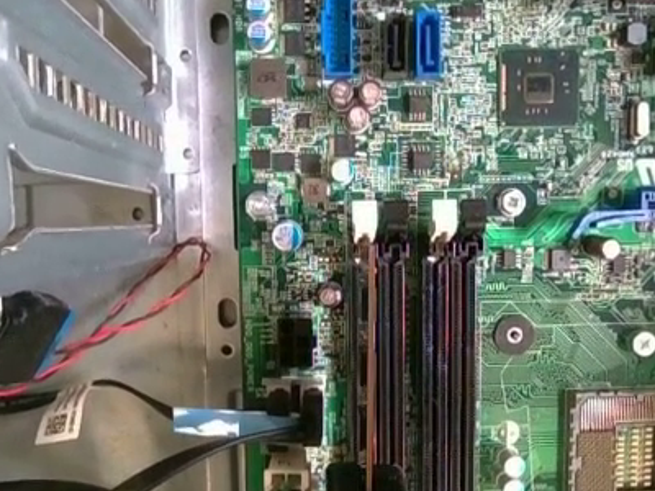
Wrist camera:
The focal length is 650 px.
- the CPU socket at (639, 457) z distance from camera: 19 centimeters
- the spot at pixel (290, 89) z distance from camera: 18 centimeters
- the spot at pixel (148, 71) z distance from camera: 16 centimeters
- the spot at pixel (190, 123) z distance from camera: 20 centimeters
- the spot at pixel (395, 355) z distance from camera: 18 centimeters
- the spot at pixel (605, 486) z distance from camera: 19 centimeters
